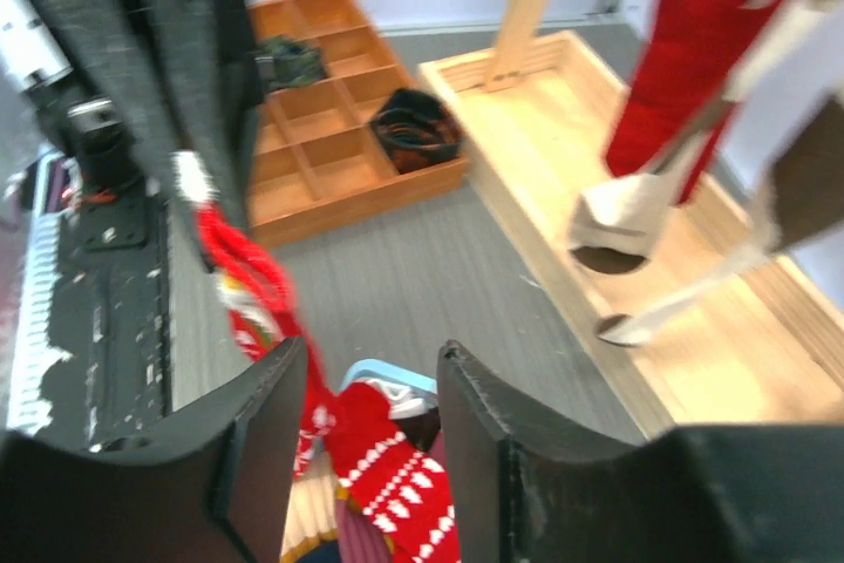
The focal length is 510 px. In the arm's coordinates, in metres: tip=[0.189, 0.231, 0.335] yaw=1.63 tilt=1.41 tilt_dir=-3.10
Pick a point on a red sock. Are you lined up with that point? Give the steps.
Red sock: at (396, 481)
Going straight down, the gripper lands at: (334, 484)
Error right in the picture ≈ 0.044 m
Error up in the picture ≈ 0.004 m
Picture right, in the arm's axes = (cos(yaw), sin(yaw)) = (cos(1.63), sin(1.63)) = (-0.059, 0.998)
Picture up, in the arm's axes = (-sin(yaw), cos(yaw)) = (-0.998, -0.059)
Move = error right * picture right + error up * picture up = 0.044 * (-0.059, 0.998) + 0.004 * (-0.998, -0.059) = (-0.007, 0.044) m
Target = tip + move = (0.189, 0.231) + (-0.007, 0.044) = (0.182, 0.275) m
Length of the move = sqrt((-0.007)^2 + 0.044^2) = 0.045 m
Lined up (within 0.02 m)? 0.045 >= 0.02, so no
